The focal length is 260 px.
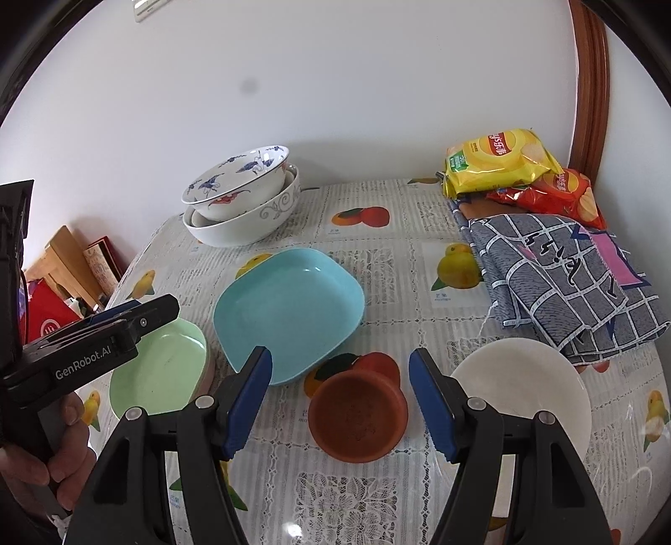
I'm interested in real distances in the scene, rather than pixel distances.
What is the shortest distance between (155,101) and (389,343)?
608mm

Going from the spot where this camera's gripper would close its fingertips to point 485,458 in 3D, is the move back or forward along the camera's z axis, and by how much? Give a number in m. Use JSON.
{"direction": "back", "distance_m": 0.080}

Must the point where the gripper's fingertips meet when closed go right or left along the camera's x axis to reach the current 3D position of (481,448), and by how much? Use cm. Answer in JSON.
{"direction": "right", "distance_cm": 3.7}

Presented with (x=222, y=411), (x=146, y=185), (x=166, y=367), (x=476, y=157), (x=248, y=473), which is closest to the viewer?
(x=222, y=411)

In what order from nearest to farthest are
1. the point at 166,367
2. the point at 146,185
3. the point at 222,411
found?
the point at 222,411
the point at 166,367
the point at 146,185

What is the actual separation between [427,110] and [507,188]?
19.0 centimetres

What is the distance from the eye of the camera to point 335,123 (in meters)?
0.39

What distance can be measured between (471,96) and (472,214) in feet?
0.78

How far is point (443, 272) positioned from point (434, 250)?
0.04 m

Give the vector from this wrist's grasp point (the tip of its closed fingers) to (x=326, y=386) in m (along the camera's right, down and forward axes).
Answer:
(-0.012, 0.039, 0.056)

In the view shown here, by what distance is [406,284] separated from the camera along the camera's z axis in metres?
0.27

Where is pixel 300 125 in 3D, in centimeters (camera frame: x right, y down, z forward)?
(-7.1, -28.3, 38.9)

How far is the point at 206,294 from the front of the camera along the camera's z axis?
31.5 centimetres

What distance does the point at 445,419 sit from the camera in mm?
70

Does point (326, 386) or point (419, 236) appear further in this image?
point (419, 236)

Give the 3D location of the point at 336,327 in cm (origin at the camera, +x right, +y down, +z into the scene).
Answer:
(-0.4, 4.0, 24.6)

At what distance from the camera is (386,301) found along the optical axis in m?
0.26

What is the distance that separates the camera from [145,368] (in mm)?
240

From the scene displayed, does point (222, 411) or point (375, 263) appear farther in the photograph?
point (375, 263)

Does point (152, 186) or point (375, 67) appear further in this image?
point (152, 186)

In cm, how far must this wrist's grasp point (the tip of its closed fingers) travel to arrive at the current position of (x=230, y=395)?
6.5

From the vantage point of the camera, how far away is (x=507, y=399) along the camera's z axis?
16.8 centimetres

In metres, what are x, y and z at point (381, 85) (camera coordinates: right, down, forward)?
(0.067, -0.332, 0.330)

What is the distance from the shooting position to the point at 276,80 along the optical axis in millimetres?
326

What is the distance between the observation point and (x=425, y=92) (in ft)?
1.08

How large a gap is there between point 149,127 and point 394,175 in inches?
21.09

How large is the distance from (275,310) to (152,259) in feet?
1.10
